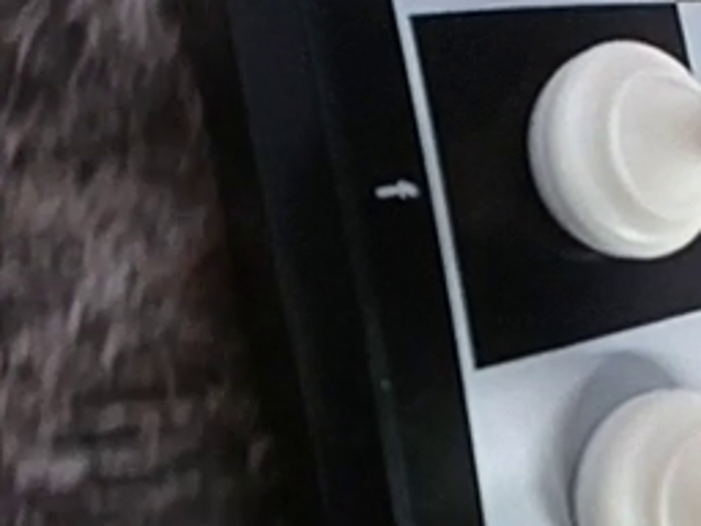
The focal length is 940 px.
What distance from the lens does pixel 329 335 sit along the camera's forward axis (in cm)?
8.7

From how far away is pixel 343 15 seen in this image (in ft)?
0.290

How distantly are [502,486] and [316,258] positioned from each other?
0.030 metres

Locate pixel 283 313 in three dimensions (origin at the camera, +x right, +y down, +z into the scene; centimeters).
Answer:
(-0.6, 0.5, 8.7)

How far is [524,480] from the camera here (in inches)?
3.64

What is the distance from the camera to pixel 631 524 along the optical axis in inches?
3.58

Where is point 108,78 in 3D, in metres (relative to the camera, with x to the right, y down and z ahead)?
(-0.023, -0.018, 0.088)

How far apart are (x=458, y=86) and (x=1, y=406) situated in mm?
54

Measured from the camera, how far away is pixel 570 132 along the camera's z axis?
0.092 m

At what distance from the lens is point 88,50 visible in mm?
87

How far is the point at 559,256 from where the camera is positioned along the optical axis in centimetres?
9.5

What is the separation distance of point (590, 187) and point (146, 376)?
47 mm

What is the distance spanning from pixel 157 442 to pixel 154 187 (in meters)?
0.025

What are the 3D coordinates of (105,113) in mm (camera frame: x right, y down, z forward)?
(-23, -15, 88)

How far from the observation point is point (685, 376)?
9.9 cm

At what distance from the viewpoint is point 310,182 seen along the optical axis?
87 mm
